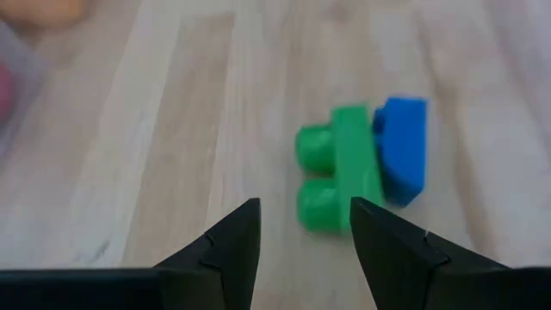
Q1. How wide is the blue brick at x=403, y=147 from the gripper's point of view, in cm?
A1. Roughly 2.2 centimetres.

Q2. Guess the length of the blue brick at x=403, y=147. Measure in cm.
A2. I'd put the blue brick at x=403, y=147 at 5.5 centimetres.

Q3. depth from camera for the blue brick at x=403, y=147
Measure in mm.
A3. Estimated at 130 millimetres.

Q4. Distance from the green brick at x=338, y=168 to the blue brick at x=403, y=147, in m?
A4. It's about 0.032 metres.

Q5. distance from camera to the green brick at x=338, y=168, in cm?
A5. The camera is 13.2 centimetres from the green brick at x=338, y=168.

